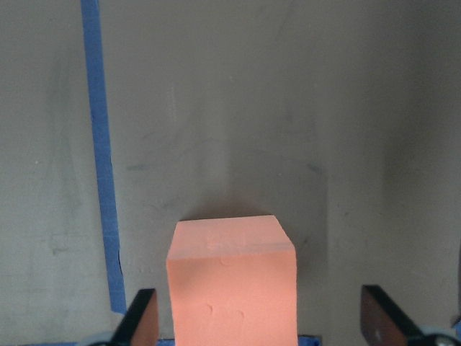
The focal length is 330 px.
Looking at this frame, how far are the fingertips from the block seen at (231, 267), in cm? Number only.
1.9
